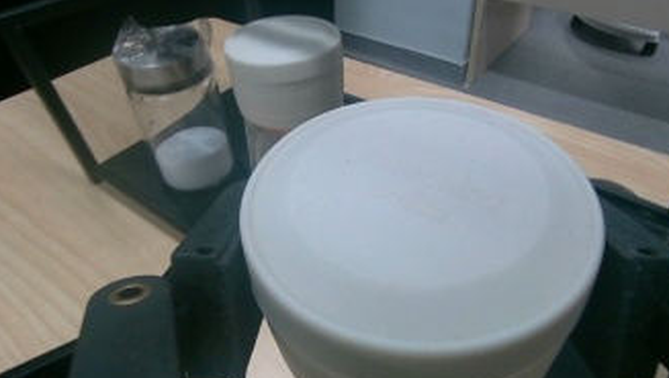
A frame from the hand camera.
(1) Need depth of the spot at pixel x=344, y=219 from the camera.
Solution: About 66 millimeters.
(2) Measure how far the spot at pixel x=72, y=276 and the spot at pixel x=33, y=287 are from each other.
Solution: About 23 millimeters.
(3) Distance from the spot at pixel x=7, y=297 to the spot at pixel x=131, y=197?
Solution: About 98 millimeters.
(4) Estimate depth: the spot at pixel x=131, y=197.
Solution: About 351 millimeters.
(5) Of the spot at pixel x=129, y=329 and the spot at pixel x=72, y=276, which lies nearer to the camera?
Solution: The spot at pixel x=129, y=329.
(6) What's the 3D distance the spot at pixel x=344, y=219 to the spot at pixel x=129, y=329?
Solution: About 31 millimeters.
